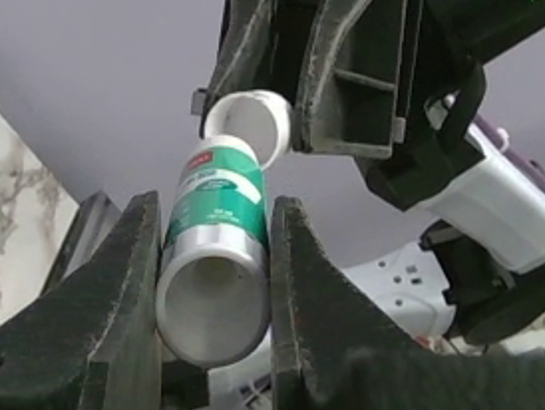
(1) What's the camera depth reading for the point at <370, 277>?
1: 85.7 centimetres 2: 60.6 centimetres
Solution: 2
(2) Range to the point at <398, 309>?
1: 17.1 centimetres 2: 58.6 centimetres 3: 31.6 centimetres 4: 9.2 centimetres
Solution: 2
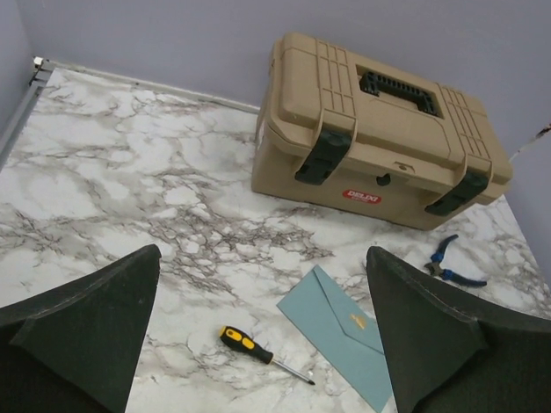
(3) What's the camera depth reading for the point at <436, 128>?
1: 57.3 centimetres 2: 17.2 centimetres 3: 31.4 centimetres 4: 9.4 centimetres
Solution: 1
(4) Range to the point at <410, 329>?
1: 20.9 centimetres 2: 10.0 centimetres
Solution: 2
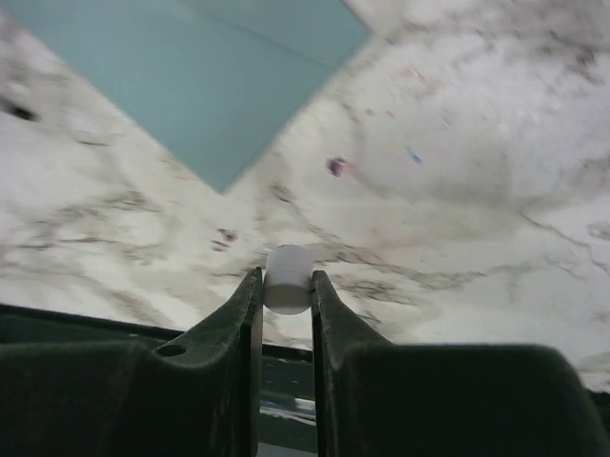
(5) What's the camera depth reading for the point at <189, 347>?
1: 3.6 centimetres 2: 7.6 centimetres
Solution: 2
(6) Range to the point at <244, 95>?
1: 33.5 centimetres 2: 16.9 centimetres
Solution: 2
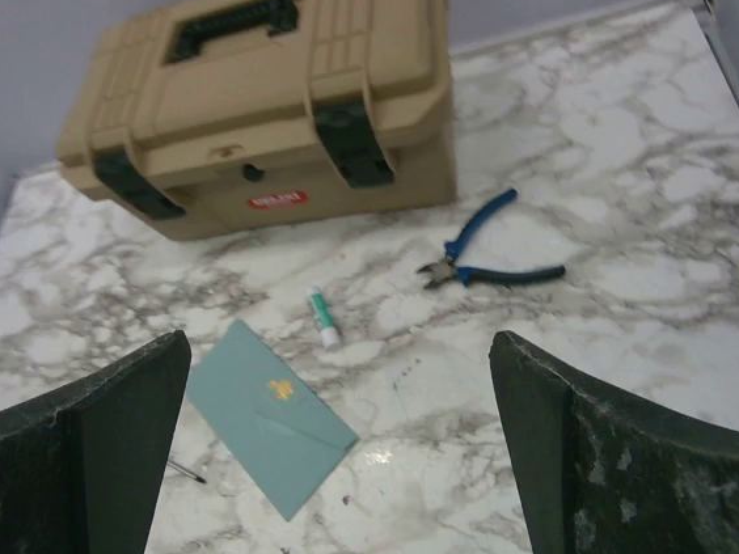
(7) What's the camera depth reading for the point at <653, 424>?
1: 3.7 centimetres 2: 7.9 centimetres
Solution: 2
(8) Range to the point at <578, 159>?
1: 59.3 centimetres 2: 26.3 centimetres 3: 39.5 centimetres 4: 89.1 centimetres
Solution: 1
